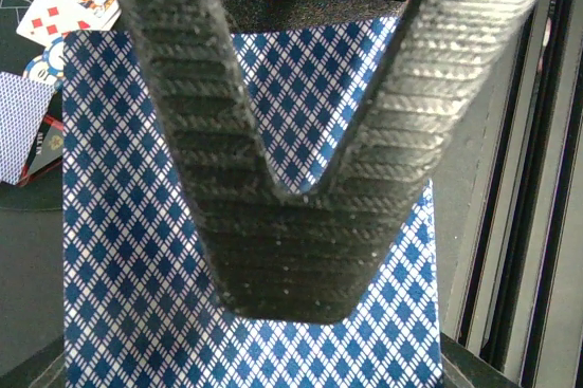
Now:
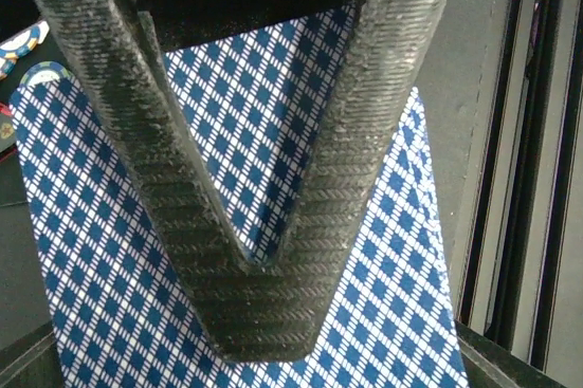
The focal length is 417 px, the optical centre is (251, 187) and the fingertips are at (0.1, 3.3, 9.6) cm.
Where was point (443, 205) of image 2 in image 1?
[448, 229]
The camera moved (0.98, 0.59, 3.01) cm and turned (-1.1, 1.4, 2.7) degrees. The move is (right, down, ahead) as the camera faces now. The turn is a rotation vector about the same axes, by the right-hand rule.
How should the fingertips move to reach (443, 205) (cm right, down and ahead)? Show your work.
In image 1: (448, 229)
Lens distortion: small
Corrected for the turn = (448, 229) rotated by (1.1, -1.4, -2.7) degrees = (437, 212)
Disparity in y = 212 − 205 = 7 px, too small to triangulate
Depth ≈ 25.4 cm
Right of the camera = (x − centre x) × depth ÷ focal length = (443 − 251) × 25.4 ÷ 417 = 11.7 cm
Down from the camera = (y − centre y) × depth ÷ focal length = (205 − 187) × 25.4 ÷ 417 = 1.1 cm
From the fingertips = (right, down, depth) − fingertips = (11.7, 1.1, 25.4) − (0.1, 3.3, 9.6) = (11.6, -2.2, 15.8) cm
Between the fingers? no
